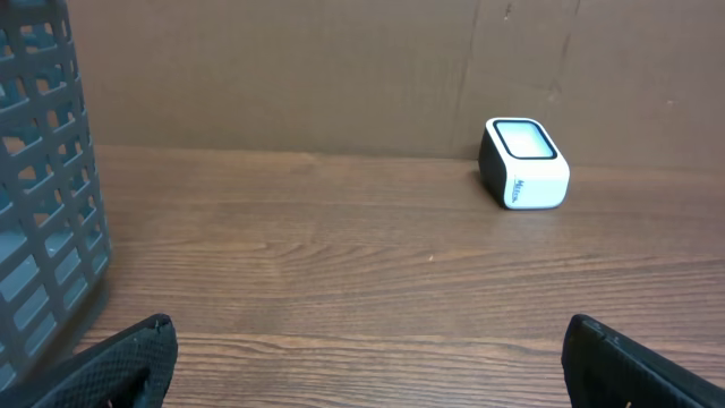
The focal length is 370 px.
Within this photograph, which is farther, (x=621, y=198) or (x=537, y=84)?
(x=537, y=84)

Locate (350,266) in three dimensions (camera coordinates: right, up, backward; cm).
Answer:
(-1.3, -6.2, -36.9)

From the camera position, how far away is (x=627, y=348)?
0.238 ft

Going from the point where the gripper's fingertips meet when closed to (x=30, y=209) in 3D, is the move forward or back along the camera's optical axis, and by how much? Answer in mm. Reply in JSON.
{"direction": "forward", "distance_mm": 109}

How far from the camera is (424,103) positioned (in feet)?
1.928

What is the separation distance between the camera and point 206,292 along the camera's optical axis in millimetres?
327

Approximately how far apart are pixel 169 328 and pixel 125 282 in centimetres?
29.8

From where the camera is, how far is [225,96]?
586 millimetres

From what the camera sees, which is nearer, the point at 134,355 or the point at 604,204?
the point at 134,355

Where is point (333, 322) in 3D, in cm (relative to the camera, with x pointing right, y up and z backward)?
(-2.5, -9.7, -30.6)

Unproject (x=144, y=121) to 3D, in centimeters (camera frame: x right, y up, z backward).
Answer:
(-36.4, 13.9, -60.6)

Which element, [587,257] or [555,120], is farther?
[555,120]

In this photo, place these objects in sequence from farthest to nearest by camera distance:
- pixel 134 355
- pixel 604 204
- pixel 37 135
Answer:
pixel 604 204 → pixel 37 135 → pixel 134 355

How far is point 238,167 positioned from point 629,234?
537 millimetres

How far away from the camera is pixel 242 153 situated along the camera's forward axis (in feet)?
1.949

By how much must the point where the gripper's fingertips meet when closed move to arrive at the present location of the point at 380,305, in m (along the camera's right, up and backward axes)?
(0.015, -0.055, -0.231)

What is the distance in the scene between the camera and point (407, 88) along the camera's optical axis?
57.7 centimetres

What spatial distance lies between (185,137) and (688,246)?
733 millimetres

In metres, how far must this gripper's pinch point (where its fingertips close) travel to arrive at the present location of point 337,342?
0.209

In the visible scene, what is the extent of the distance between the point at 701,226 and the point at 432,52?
43.5 centimetres

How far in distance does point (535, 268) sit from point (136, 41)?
24.83 inches

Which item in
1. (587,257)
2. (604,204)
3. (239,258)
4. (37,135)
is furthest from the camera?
(604,204)

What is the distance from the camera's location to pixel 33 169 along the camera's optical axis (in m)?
0.209

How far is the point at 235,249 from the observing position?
0.382 metres

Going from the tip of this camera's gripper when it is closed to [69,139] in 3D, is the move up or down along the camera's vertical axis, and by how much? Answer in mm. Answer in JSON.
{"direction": "up", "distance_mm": 76}

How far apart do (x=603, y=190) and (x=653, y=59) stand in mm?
212

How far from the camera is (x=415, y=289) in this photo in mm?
347
